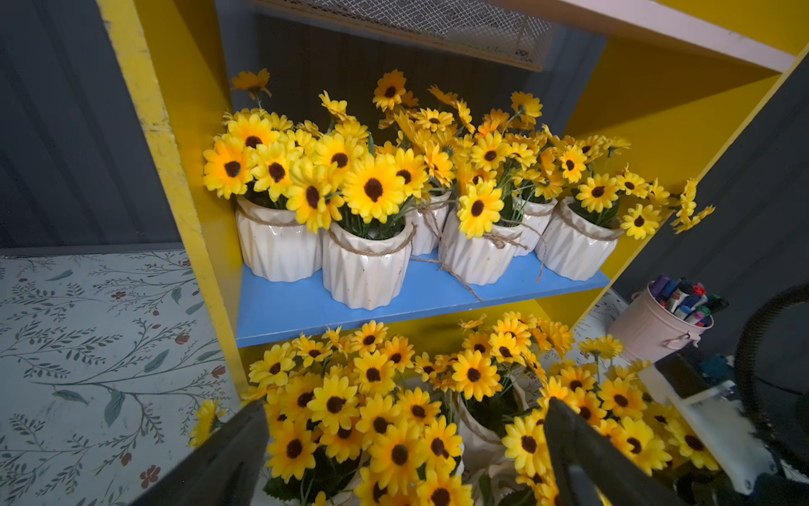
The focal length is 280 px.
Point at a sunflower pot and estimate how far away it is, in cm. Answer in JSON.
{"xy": [574, 248], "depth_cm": 37.5}
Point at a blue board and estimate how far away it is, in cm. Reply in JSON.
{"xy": [282, 310], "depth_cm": 27.3}
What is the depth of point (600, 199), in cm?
31.3
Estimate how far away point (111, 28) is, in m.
0.11
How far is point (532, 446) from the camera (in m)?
0.23
